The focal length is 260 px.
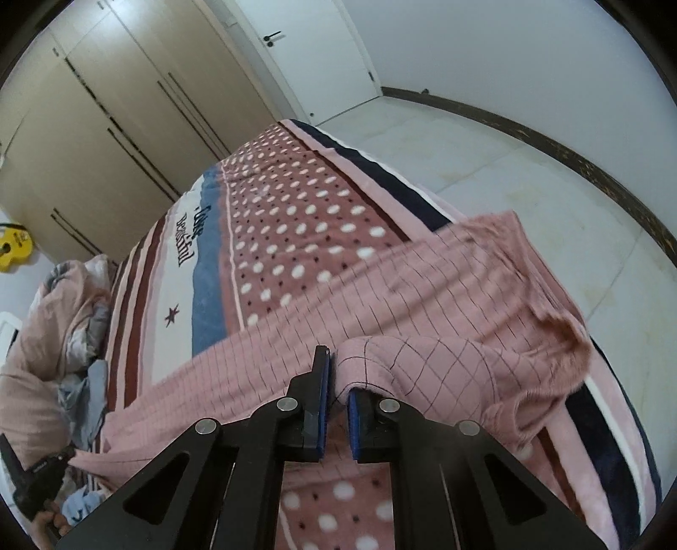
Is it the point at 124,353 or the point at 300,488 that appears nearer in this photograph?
the point at 300,488

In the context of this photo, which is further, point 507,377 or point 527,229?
point 527,229

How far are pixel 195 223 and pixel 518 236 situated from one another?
0.721 m

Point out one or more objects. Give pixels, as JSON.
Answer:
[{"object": "white door", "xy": [305, 55]}]

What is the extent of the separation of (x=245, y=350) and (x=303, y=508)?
8.24 inches

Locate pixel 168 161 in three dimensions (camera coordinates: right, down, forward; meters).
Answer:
(-1.076, -0.826, 1.313)

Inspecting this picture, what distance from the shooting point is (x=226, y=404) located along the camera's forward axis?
268 millimetres

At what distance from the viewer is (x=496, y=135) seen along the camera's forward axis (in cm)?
110.8

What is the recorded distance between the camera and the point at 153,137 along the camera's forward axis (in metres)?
1.150

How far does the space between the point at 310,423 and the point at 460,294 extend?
0.211m

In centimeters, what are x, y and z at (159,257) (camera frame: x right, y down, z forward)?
(-52.2, -9.3, 65.6)

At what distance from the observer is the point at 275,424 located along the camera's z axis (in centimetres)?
6.9

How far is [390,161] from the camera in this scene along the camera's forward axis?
1.309 m

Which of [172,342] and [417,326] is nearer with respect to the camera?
[417,326]

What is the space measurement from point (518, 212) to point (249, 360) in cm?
106.5

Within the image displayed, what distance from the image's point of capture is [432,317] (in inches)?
9.34

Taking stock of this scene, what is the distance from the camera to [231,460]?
0.063 metres

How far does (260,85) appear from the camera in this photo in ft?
4.047
